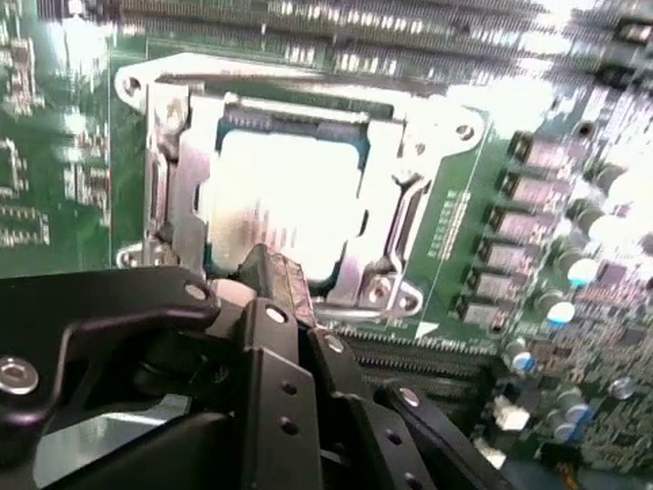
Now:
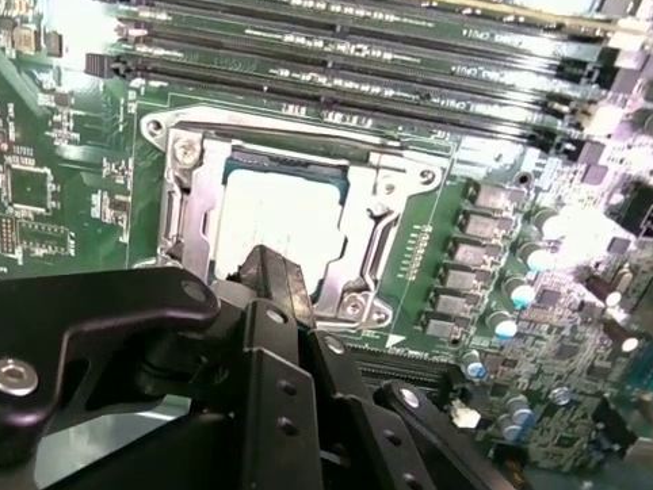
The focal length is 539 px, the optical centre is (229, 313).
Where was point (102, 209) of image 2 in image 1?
[77, 187]
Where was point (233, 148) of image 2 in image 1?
[227, 106]
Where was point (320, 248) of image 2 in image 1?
[336, 224]
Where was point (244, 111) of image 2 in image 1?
[239, 60]
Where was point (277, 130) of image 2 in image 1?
[279, 81]
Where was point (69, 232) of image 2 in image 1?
[42, 216]
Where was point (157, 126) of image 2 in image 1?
[135, 84]
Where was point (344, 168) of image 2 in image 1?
[363, 125]
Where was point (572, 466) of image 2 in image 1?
[632, 467]
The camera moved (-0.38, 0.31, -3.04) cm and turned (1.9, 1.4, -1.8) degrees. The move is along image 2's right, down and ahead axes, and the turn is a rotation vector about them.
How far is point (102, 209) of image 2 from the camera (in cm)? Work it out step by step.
Same point in image 1: (77, 187)
Lens distortion: small
Without the rotation = (77, 187) rotated by (-1.9, -1.4, 1.8) degrees = (68, 200)
Disparity in x = 68 − 102 = -34 px
Pixels from centre = 68 − 229 = -161 px
Depth = (focal length × move right − pixels from centre × move ahead) ÷ disparity = (539 × (-0.38) − (-161) × (-3.04)) ÷ (-34) = (-204.82 − 489.44) ÷ (-34) = -694.26 ÷ (-34) = 20.4 cm
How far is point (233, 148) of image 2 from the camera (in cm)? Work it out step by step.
Same point in image 1: (227, 106)
Lens distortion: small
Without the rotation = (227, 106) rotated by (-1.9, -1.4, 1.8) degrees = (220, 126)
Disparity in y = 126 − 148 = -22 px
Pixels from centre = 126 − 313 = -187 px
Depth = (focal length × move down − pixels from centre × move ahead) ÷ disparity = (539 × 0.31 − (-187) × (-3.04)) ÷ (-22) = (167.09 − 568.48) ÷ (-22) = -401.39 ÷ (-22) = 18.2 cm
